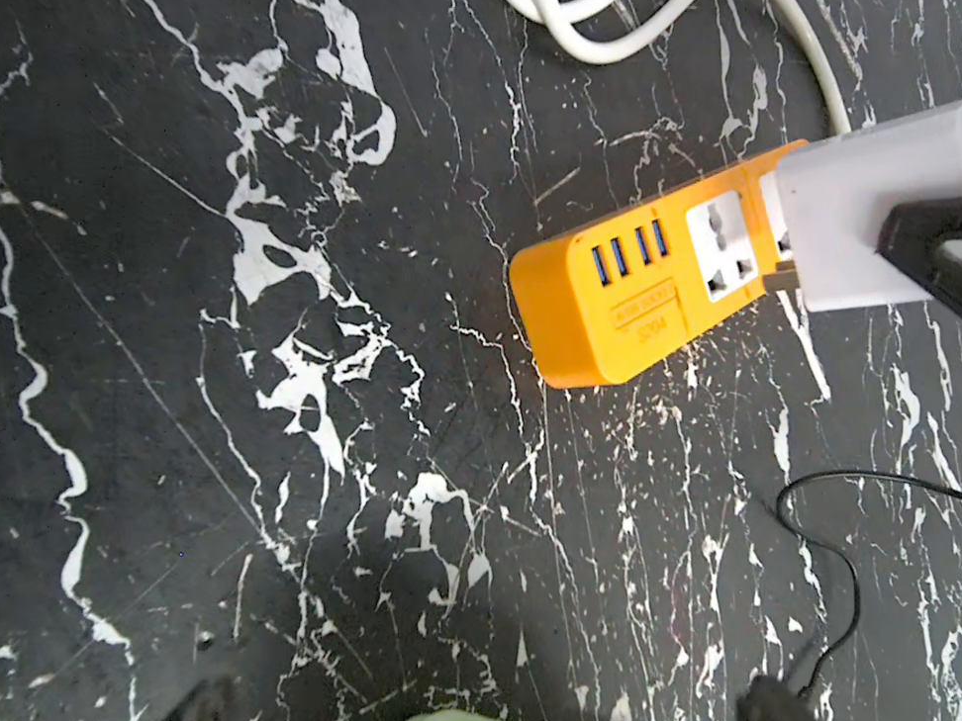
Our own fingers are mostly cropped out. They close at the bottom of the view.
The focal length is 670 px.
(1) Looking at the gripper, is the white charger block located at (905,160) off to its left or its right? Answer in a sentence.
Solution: The side of the gripper that the white charger block located at (905,160) is on is the right.
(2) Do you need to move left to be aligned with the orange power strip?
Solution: no
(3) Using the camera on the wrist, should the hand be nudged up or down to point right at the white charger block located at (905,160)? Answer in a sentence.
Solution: In image space, the end effector points at the white charger block located at (905,160) after moving up.
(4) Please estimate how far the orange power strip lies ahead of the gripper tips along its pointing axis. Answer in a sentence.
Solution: Along the tool axis, the orange power strip sits beyond the tool tip by 5.7 inches.
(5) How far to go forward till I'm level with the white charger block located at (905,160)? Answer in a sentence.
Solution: Moving straight along its axis, the tool tip reaches the level of the white charger block located at (905,160) after 4.9 inches.
